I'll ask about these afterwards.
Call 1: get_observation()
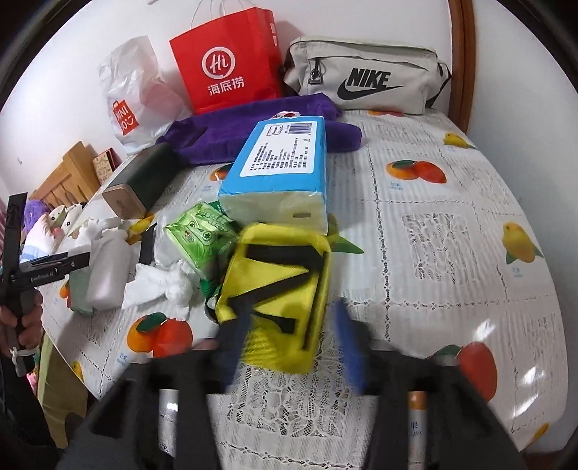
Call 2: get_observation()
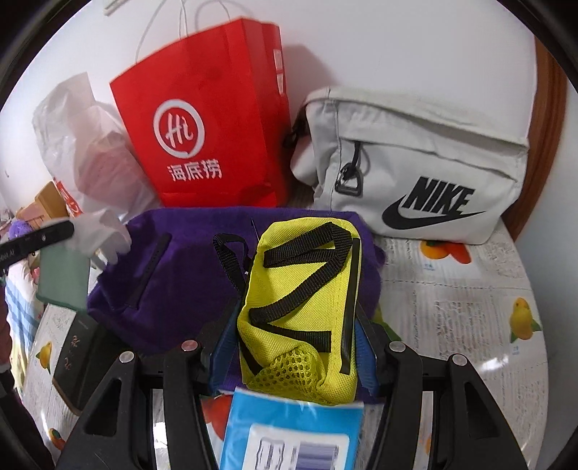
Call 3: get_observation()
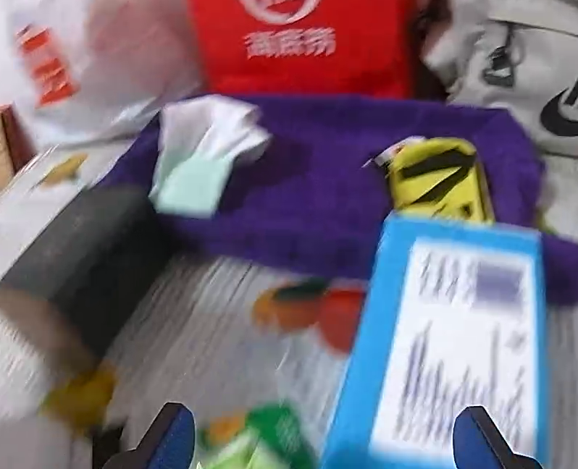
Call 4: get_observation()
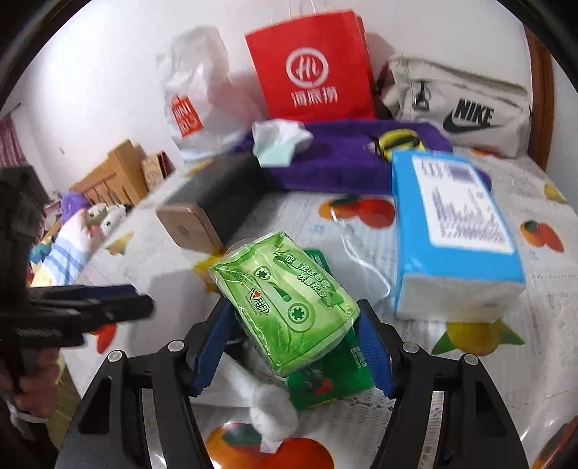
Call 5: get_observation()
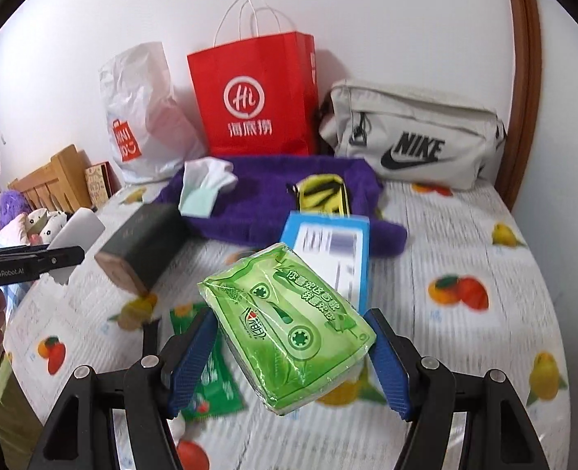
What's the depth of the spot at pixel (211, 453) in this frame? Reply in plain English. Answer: The spot at pixel (211, 453) sits about 14.1 centimetres away.
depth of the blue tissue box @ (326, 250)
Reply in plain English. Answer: 22.9 centimetres.
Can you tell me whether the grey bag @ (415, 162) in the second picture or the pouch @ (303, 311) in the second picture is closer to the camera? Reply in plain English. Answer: The pouch, I think.
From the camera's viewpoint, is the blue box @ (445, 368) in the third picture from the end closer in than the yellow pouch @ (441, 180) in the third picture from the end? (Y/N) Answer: Y
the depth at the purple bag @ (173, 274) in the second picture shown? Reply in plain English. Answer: Looks like 26.7 centimetres.
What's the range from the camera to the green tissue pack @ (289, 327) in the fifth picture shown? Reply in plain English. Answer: 9.8 centimetres.
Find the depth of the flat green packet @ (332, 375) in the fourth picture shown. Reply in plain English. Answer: Looks like 11.7 centimetres.
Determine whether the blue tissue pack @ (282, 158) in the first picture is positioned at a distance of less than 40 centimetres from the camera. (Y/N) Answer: Y
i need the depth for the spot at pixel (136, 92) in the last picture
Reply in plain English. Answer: Approximately 38.1 centimetres.
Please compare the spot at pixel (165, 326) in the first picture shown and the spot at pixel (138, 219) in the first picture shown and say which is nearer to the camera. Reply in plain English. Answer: The nearer one is the spot at pixel (165, 326) in the first picture shown.
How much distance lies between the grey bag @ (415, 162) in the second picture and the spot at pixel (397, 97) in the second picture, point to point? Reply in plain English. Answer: approx 7.8 centimetres
